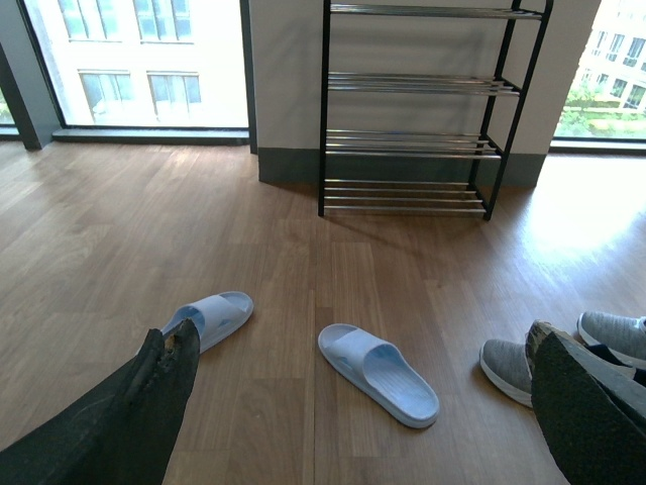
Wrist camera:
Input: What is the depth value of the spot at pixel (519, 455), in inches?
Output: From where the picture was taken, the spot at pixel (519, 455) is about 23.5 in away.
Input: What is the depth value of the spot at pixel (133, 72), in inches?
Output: From where the picture was taken, the spot at pixel (133, 72) is about 77.7 in away.
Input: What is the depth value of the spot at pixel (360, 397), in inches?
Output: From where the picture was taken, the spot at pixel (360, 397) is about 26.7 in away.
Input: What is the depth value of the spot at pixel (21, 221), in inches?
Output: From where the picture was taken, the spot at pixel (21, 221) is about 44.5 in away.
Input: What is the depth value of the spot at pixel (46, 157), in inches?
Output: From where the picture was taken, the spot at pixel (46, 157) is about 62.2 in away.
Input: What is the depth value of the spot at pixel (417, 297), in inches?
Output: From where the picture was taken, the spot at pixel (417, 297) is about 34.7 in away.
